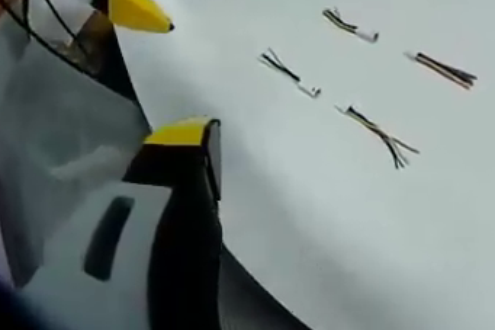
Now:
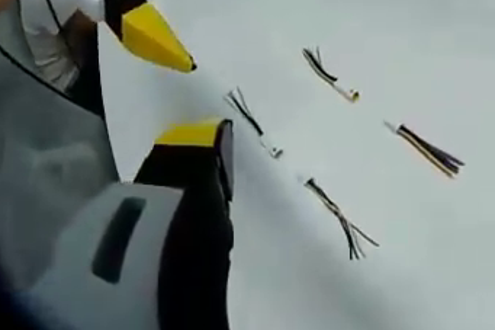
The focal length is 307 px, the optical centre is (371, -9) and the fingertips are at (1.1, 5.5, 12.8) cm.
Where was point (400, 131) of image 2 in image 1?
[418, 57]
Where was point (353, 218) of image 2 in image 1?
[392, 133]
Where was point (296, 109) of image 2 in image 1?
[326, 55]
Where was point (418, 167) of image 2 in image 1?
[438, 84]
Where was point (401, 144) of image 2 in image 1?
[420, 68]
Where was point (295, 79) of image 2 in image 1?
[320, 33]
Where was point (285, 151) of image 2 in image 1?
[322, 90]
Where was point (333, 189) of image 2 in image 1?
[369, 112]
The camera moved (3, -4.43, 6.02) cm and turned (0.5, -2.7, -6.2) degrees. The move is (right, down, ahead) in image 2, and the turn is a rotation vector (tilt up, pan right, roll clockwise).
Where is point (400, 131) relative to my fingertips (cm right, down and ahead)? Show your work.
In image 1: (418, 57)
Lens distortion: too large to triangulate
Depth ~ 25.0 cm
Right of the camera ~ 2.5 cm
Down from the camera ~ 12.3 cm
From the fingertips = (right, down, depth) - fingertips = (2.5, 12.3, 25.0) - (1.1, 5.5, 12.8) = (1.4, 6.8, 12.2) cm
Would closing now pinch that exact spot? no
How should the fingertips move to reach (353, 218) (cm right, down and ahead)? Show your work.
In image 1: (392, 133)
Lens distortion: too large to triangulate
Depth ~ 18.6 cm
Right of the camera ~ -1.4 cm
Down from the camera ~ 17.2 cm
From the fingertips = (right, down, depth) - fingertips = (-1.4, 17.2, 18.6) - (1.1, 5.5, 12.8) = (-2.5, 11.7, 5.8) cm
Would closing now pinch that exact spot? no
